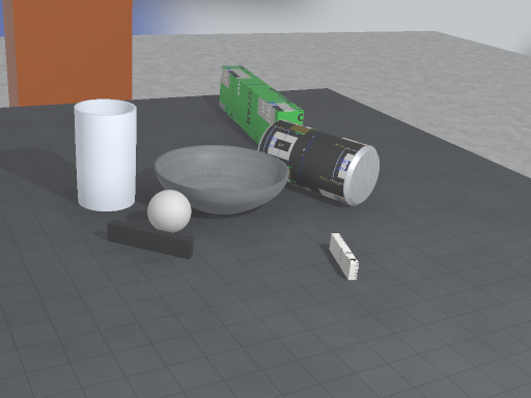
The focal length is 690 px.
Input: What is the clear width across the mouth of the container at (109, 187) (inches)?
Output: 2.1
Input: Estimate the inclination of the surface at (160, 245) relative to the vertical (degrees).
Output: 0
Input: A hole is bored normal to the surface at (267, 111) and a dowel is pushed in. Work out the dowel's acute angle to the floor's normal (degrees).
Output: 89
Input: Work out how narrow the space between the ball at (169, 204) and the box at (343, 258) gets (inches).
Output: 5.1
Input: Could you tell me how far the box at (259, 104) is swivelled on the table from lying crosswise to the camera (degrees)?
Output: 70
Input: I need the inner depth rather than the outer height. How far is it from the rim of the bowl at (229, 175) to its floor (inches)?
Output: 1.4
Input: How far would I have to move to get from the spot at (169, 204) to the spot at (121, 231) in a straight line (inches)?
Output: 1.9
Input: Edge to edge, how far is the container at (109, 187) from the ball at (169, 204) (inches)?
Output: 1.8
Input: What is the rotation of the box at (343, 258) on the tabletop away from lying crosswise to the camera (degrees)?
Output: 78
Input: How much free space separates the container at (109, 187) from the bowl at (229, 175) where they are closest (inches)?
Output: 0.7
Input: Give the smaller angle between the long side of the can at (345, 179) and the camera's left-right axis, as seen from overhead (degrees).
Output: 39
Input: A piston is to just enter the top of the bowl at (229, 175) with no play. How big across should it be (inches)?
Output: 5.2
